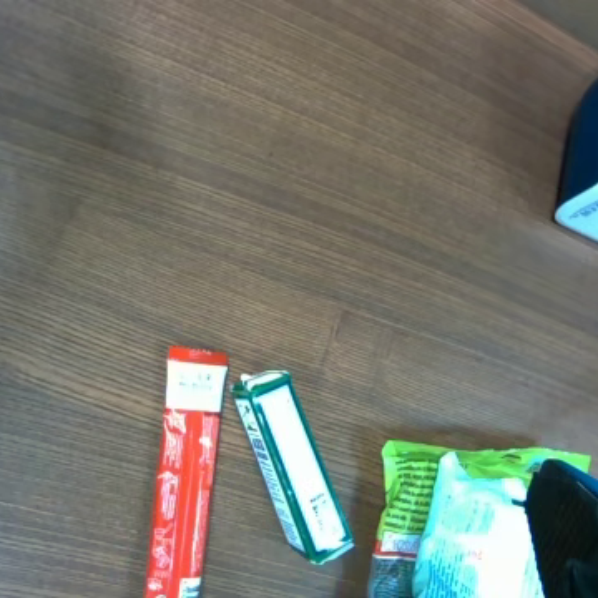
how far from the green snack bag at (412,459) are the gripper tips right now Answer: From the end effector fingertips to the green snack bag at (412,459) it is 0.236 meters.
